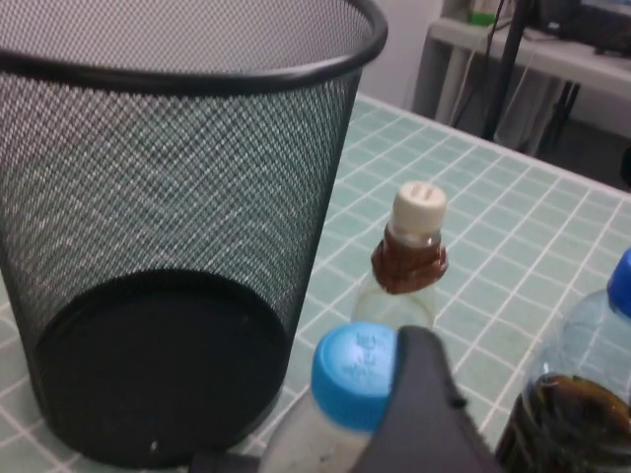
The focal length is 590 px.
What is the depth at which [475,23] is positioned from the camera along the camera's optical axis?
1.31 meters

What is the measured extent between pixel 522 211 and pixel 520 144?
1669 mm

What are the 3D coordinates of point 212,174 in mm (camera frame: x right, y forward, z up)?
(-45, 272, 32)

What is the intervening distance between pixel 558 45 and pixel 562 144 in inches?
46.69

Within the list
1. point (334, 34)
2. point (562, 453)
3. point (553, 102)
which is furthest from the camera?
point (553, 102)

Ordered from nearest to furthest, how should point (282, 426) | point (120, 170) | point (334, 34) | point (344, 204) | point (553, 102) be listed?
point (282, 426)
point (120, 170)
point (334, 34)
point (344, 204)
point (553, 102)

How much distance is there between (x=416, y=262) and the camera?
0.38 meters

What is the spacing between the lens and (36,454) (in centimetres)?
37.4

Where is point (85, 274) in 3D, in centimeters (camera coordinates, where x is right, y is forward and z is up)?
(-11.3, 29.8, -1.5)

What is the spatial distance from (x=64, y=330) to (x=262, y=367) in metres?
0.12

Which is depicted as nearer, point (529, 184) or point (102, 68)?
point (102, 68)

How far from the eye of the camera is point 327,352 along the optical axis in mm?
172

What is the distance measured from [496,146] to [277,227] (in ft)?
1.98

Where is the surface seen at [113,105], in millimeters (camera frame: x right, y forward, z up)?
(-77, 234, 54)

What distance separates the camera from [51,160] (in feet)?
0.82

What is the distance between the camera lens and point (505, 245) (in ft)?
2.09

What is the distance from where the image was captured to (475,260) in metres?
0.61

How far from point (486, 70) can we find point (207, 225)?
117.3 cm

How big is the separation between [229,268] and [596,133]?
254.2cm

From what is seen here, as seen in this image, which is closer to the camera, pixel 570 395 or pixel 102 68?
pixel 102 68

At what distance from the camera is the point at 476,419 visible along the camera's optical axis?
44.2 centimetres

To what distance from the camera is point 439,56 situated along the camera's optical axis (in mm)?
1373

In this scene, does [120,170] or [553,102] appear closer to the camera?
[120,170]
